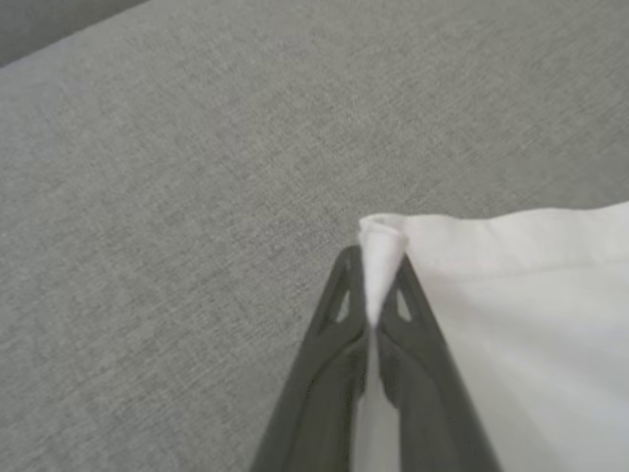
Operator: From this vantage point, how far off is the spot at (255, 294)?
Robot: 5.3 inches
Operator: Which would the camera see as farther away: the spot at (609, 368) or the spot at (461, 83)?
Robot: the spot at (461, 83)
Operator: From where this photo was taken, how far away is the jersey at (623, 353)?
Robot: 4.2 inches
